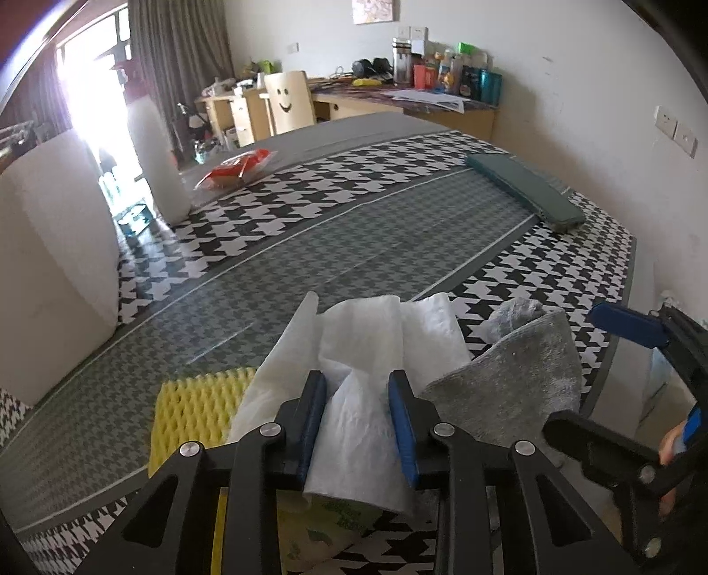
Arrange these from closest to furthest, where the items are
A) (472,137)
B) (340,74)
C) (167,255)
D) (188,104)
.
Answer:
(167,255), (472,137), (340,74), (188,104)

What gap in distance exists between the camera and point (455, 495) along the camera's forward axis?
0.052m

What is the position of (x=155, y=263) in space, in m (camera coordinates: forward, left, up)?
(0.198, 0.182, 0.041)

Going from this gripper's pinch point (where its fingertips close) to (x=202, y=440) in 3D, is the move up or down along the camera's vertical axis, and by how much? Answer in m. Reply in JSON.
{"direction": "down", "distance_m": 0.025}

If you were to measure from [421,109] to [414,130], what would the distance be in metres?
0.254

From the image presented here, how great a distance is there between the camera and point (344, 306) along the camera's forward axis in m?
0.145

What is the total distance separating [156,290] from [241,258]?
78 millimetres

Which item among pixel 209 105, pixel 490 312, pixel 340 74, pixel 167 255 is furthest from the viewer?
pixel 209 105

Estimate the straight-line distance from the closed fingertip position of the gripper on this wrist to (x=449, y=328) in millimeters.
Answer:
56

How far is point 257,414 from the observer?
0.101 m

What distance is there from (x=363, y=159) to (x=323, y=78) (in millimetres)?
1707

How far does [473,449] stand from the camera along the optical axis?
6.7cm

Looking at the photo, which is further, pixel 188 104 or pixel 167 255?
pixel 188 104

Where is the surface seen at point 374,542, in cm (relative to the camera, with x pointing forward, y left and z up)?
(8.5, -0.8, -10.1)

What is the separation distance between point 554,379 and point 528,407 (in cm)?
2.1

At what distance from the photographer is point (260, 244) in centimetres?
20.1

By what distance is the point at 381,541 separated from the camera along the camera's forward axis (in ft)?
0.280

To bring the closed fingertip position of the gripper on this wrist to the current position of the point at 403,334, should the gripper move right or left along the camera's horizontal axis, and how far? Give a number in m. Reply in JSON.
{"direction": "right", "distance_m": 0.025}

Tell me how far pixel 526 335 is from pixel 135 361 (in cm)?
23.9

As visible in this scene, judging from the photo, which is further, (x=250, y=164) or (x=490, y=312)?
(x=250, y=164)

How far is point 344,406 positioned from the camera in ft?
0.310

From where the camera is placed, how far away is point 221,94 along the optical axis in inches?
60.04

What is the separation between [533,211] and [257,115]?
1697 mm

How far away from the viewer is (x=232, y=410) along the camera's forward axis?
0.107m

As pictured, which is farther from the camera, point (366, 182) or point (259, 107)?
point (259, 107)

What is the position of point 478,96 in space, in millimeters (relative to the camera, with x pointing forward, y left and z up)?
(724, -465, 805)

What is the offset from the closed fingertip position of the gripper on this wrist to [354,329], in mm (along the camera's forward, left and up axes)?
(4, 1, 24)
